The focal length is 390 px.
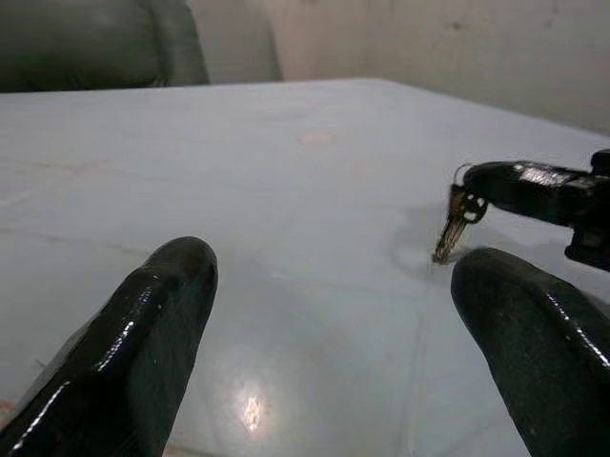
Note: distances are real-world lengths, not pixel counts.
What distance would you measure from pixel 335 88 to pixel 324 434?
0.720 metres

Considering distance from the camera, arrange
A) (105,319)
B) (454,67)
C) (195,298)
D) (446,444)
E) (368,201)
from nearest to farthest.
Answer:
(105,319)
(195,298)
(446,444)
(368,201)
(454,67)

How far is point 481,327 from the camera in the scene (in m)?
0.090

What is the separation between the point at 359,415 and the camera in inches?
6.13

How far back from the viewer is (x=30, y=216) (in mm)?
290

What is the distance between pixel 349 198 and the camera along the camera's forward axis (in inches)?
12.89

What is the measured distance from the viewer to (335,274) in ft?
0.772

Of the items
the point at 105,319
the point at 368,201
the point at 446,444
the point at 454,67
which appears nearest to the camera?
the point at 105,319

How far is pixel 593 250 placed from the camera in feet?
0.592

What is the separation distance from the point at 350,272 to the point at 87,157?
31.8 cm

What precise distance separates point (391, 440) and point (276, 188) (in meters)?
0.234

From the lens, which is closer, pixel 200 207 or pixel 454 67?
pixel 200 207

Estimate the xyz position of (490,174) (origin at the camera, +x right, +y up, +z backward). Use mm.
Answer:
(100, 29, -216)

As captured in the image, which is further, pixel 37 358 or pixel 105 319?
pixel 37 358

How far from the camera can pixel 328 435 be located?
0.487ft

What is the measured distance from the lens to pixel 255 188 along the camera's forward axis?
0.341 meters

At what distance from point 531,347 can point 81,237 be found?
0.276 metres

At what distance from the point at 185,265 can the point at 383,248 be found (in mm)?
191

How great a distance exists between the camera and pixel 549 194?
0.190 m

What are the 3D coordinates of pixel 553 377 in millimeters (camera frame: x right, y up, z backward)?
(42, -26, -67)

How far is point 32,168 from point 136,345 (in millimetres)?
398

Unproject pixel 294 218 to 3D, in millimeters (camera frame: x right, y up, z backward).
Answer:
(-11, 7, -295)

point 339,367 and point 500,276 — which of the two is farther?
point 339,367
